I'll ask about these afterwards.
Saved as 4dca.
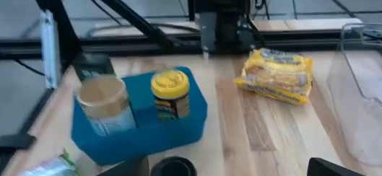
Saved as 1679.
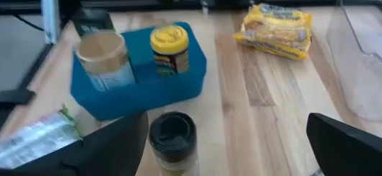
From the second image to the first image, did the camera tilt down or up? up
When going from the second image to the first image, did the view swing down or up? up
